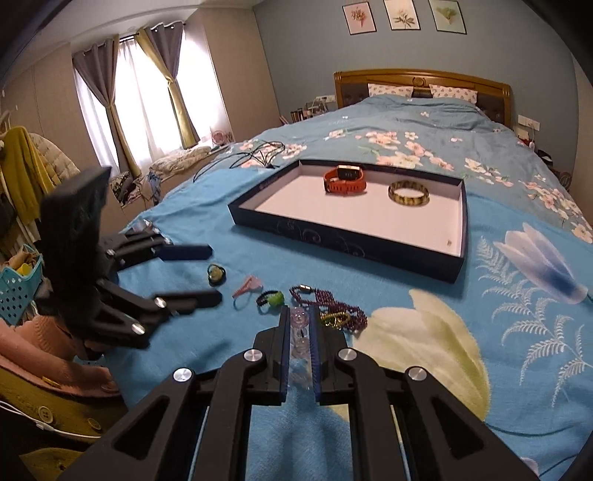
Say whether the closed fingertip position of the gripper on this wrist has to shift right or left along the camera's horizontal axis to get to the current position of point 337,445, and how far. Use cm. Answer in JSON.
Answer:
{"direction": "right", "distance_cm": 2.4}

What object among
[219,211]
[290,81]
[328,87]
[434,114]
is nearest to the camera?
[219,211]

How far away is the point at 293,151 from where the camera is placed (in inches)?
37.40

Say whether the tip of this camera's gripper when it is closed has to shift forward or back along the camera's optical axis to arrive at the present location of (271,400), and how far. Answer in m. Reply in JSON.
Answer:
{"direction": "back", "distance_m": 0.067}

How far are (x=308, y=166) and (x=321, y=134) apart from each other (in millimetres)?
721

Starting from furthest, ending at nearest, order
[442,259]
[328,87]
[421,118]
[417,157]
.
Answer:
[328,87] > [421,118] > [417,157] > [442,259]

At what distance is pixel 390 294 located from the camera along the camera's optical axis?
0.184 m

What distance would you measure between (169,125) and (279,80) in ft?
4.879

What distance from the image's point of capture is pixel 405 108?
134.1 centimetres

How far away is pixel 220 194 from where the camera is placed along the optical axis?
0.421m

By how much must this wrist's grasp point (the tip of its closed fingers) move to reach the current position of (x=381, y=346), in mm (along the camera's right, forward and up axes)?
(61, 22, -30)

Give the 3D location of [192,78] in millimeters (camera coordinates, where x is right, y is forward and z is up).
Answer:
(-1228, 1819, 2071)

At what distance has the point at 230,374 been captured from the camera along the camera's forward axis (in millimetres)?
64

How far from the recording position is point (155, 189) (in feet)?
5.860

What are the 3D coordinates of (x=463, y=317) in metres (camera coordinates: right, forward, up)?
(0.136, 0.147, -0.051)

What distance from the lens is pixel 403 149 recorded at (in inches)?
23.74

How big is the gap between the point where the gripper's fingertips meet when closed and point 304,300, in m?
0.068

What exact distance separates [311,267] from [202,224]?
0.731ft

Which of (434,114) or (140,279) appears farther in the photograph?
(434,114)

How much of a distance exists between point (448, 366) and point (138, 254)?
278mm

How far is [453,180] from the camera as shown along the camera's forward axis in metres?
0.266

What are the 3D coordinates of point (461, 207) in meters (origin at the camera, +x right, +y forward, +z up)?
(0.216, 0.241, 0.065)

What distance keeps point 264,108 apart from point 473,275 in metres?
3.024

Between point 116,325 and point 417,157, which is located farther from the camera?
point 417,157

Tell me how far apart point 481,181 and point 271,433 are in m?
0.694

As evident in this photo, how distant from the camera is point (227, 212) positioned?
36.5 cm

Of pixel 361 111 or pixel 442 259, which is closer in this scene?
pixel 442 259
